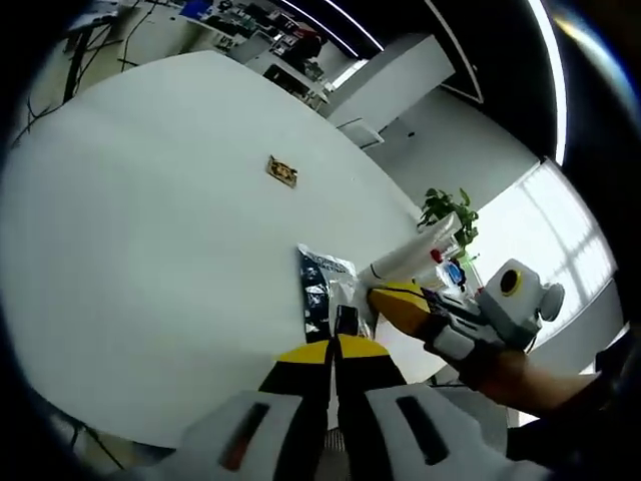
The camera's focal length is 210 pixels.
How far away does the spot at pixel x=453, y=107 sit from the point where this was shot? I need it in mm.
2582

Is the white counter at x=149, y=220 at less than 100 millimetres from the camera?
no

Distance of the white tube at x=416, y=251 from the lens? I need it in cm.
28.8

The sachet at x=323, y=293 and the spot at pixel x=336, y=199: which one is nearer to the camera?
sachet at x=323, y=293

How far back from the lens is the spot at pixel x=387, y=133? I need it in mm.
3404

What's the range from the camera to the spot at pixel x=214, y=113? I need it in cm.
31.7

